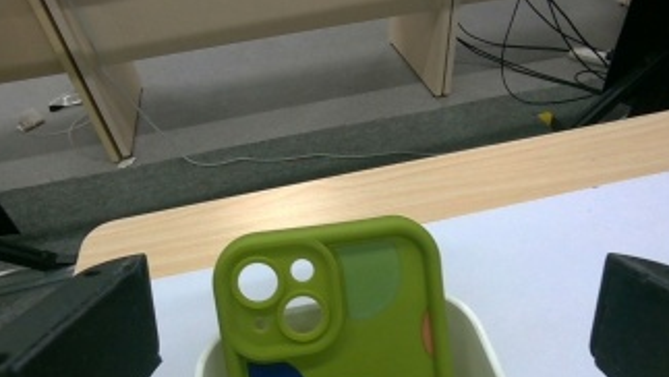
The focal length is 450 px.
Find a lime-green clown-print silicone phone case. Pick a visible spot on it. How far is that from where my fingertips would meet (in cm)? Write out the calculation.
Where the fingertips would meet: at (375, 266), depth ~ 11.4 cm
Lime-green clown-print silicone phone case: at (330, 291), depth ~ 14.8 cm
Ahead = object depth - fingertip depth = 14.8 - 11.4 = 3.4 cm
Right of the fingertips ~ -1.2 cm
Down from the fingertips ~ 1.0 cm
Straight-line distance = sqrt(ahead**2 + right**2 + down**2) = sqrt(3.4**2 + (-1.2)**2 + 1.0**2) = 3.7 cm
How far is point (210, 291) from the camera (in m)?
0.298
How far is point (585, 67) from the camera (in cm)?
172.0
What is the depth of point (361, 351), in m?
0.153
